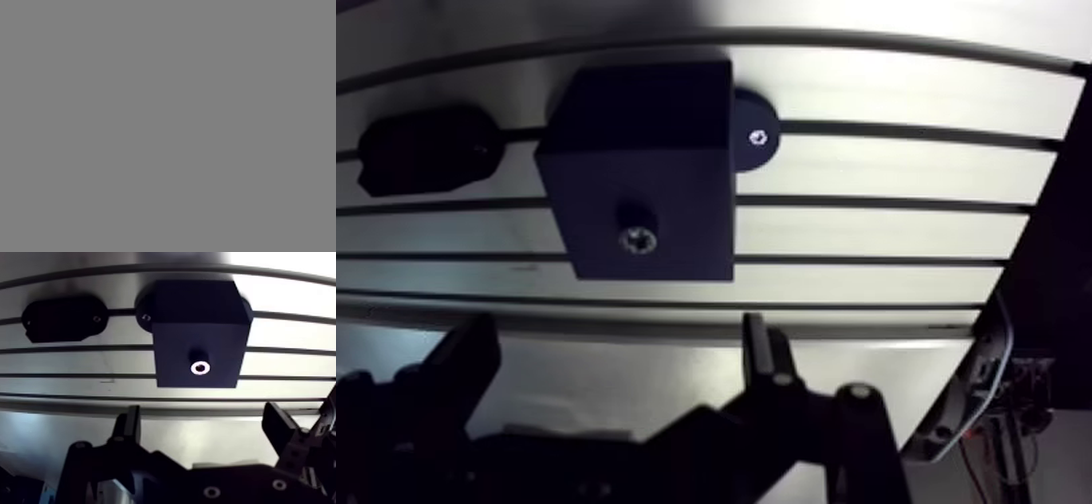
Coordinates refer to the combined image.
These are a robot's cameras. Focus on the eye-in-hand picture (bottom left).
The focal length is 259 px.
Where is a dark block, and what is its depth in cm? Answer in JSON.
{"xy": [196, 325], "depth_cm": 18.4}
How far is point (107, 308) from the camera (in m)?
0.258
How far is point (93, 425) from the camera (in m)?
0.414
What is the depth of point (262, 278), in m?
0.218
